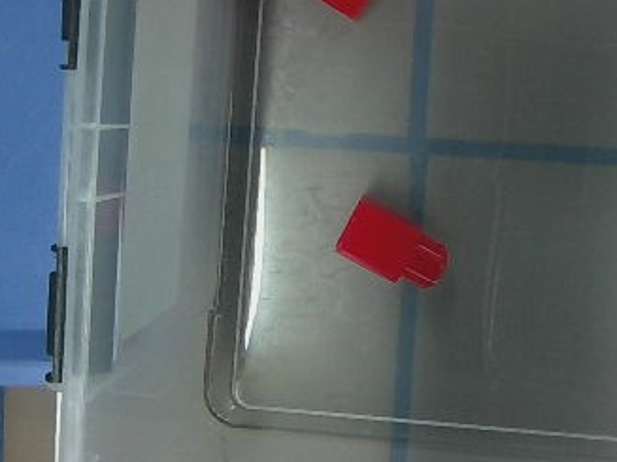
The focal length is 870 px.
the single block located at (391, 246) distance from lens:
18.0 in.
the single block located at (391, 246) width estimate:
1.3 in.
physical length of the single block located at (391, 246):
2.3 in.
